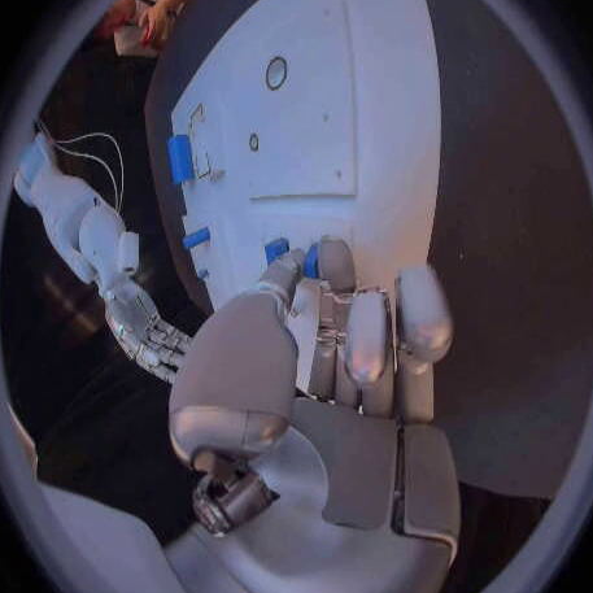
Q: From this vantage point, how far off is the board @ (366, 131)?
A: Somewhere near 8.6 centimeters.
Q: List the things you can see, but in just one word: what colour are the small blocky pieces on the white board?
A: Blue
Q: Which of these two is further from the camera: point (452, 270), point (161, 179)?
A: Point (161, 179) is further.
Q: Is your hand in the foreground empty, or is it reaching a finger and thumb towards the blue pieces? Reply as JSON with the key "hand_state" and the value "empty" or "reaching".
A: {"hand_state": "reaching"}
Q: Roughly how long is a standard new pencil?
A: A standard new pencil is about 19 centimetres long.
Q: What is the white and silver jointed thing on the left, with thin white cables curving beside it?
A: It is a robot arm with a jointed hand.
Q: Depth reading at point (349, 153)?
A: Approximately 9.3 centimeters.
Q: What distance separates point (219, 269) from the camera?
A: I'd estimate 25.6 centimeters.
